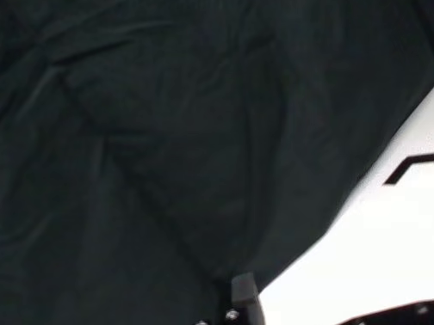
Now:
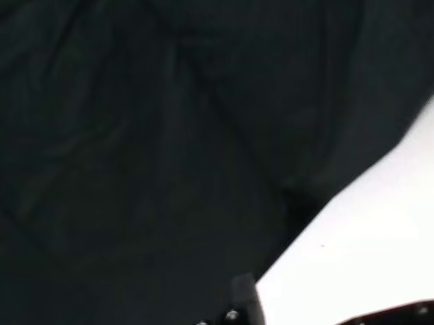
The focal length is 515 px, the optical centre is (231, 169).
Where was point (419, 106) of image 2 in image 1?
[343, 196]
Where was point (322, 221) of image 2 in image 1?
hidden
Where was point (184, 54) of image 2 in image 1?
[112, 152]
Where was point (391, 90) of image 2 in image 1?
[315, 183]
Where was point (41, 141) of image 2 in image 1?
out of view
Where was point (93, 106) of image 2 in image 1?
[13, 206]
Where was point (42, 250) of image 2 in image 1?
out of view
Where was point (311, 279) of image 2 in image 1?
out of view
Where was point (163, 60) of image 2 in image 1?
[89, 159]
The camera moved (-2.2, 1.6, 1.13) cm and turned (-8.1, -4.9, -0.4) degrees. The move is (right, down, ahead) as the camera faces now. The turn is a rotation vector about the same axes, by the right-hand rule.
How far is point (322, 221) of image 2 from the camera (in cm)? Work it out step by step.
In image 1: hidden, so can't triangulate
Depth ≈ 43.8 cm
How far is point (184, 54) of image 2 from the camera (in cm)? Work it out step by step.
In image 1: (112, 152)
Lens distortion: small
Without the rotation = (112, 152) rotated by (8.1, 4.9, 0.4) degrees = (157, 78)
Disparity in x = 157 - 184 = -27 px
Pixels from centre = 157 - 231 = -74 px
Depth = (focal length · move right - pixels from centre · move ahead) / disparity = (515 · (-2.2) - (-74) · 1.13) / (-27) = (-1133 - (-83.62)) / (-27) = -1049.38 / (-27) = 38.9 cm
